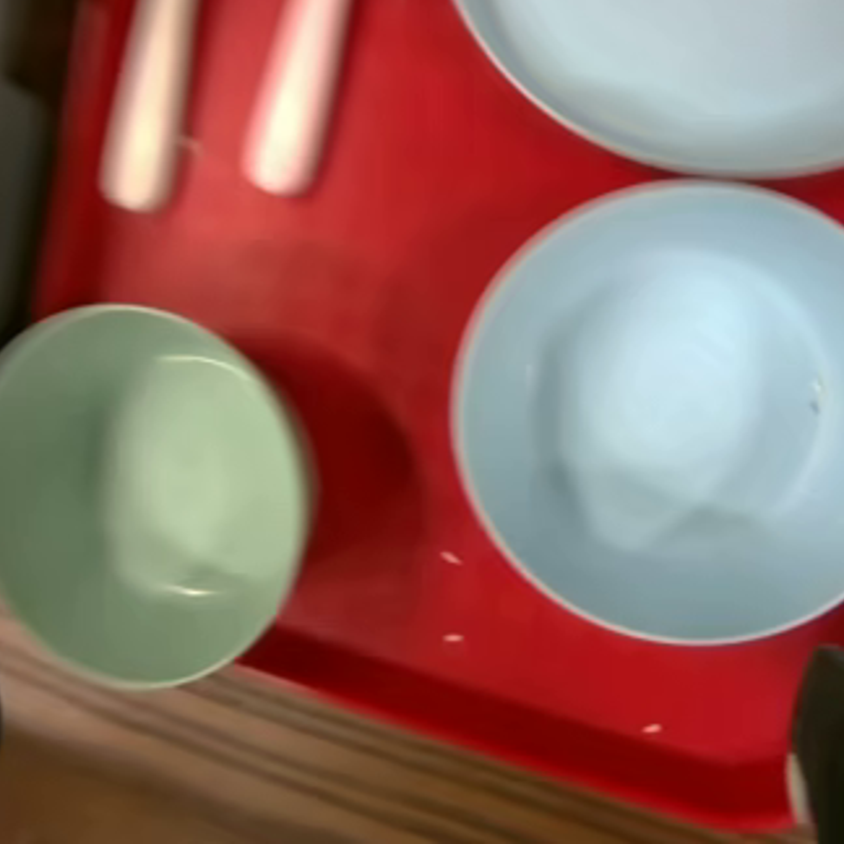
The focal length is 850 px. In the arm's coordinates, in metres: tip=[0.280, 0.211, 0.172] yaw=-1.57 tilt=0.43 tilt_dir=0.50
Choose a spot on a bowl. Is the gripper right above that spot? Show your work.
Bowl: pixel (699, 373)
Going straight down, the gripper lands at: (512, 465)
Gap right in the picture: about 0.055 m
Gap up in the picture: about 0.026 m
Picture right, in the arm's axes = (cos(yaw), sin(yaw)) = (cos(-1.57), sin(-1.57)) = (0.001, -1.000)
Picture up, in the arm's axes = (-sin(yaw), cos(yaw)) = (1.000, 0.001)
Move = gap right * picture right + gap up * picture up = 0.055 * (0.001, -1.000) + 0.026 * (1.000, 0.001) = (0.026, -0.055) m
Target = tip + move = (0.280, 0.211) + (0.026, -0.055) = (0.306, 0.156) m
Length of the move = sqrt(0.026^2 + (-0.055)^2) = 0.061 m
Lined up (within 0.02 m)? 0.061 >= 0.02, so no
